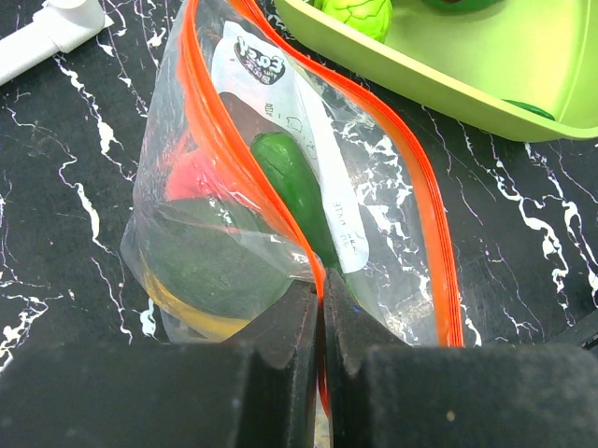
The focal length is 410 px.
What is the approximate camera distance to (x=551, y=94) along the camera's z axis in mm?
411

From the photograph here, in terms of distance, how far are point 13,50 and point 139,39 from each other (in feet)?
0.314

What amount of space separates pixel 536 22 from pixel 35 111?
0.505m

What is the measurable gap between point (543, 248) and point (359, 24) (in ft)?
0.915

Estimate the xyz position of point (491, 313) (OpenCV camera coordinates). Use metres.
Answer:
(0.184, 0.085, 0.371)

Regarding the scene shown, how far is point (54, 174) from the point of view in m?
0.344

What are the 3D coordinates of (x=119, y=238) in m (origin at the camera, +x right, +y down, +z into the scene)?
(-0.147, 0.012, 0.342)

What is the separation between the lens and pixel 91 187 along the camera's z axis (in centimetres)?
34.6

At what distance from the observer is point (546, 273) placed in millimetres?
385

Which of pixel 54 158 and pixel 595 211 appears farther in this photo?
pixel 595 211

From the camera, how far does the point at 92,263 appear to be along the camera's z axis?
33.6cm

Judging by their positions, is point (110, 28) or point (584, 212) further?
point (584, 212)

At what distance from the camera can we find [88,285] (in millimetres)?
333

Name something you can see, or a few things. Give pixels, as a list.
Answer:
- red fruit [190,177]
- cucumber [287,183]
- clear zip-top bag [246,187]

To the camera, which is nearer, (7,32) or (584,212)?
(7,32)

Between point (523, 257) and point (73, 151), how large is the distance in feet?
1.386

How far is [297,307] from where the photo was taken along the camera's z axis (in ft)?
0.335

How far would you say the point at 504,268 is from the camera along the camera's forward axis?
0.380 metres
